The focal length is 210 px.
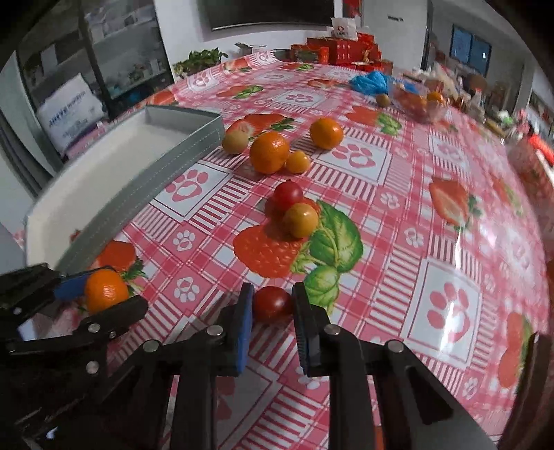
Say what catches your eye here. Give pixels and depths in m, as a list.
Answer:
- blue bag [369, 83]: 0.308 m
- mandarin [269, 152]: 0.167 m
- small yellow tomato [298, 162]: 0.179 m
- red cherry tomato [272, 302]: 0.111 m
- brownish round fruit [235, 140]: 0.198 m

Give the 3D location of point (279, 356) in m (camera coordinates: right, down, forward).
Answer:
(0.004, 0.069, 0.109)

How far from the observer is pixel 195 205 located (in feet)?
0.579

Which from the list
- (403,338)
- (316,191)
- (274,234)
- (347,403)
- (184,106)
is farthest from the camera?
(184,106)

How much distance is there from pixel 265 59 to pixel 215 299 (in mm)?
655

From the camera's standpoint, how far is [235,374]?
2.53 inches

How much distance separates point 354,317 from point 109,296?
6.12 inches

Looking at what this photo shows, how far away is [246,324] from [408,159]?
24.1cm

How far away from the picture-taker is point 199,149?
0.670 ft

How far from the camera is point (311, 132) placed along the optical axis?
199mm

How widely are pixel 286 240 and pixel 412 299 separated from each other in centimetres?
10.0

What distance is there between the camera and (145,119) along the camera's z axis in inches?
11.38

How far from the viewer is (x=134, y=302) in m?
0.113

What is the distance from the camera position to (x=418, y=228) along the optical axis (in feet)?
0.485

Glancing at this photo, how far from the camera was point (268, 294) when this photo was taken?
0.113m

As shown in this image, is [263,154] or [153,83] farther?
[153,83]

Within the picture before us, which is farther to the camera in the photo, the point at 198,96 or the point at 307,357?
the point at 198,96

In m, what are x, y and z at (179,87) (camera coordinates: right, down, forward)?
(-0.190, -0.310, 0.330)
